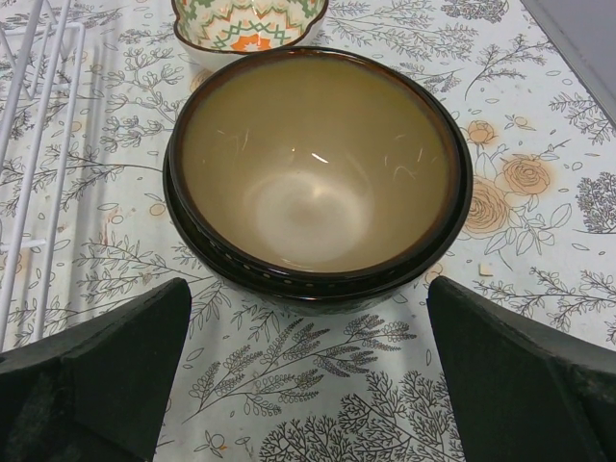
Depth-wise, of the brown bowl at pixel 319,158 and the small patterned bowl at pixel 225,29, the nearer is the brown bowl.
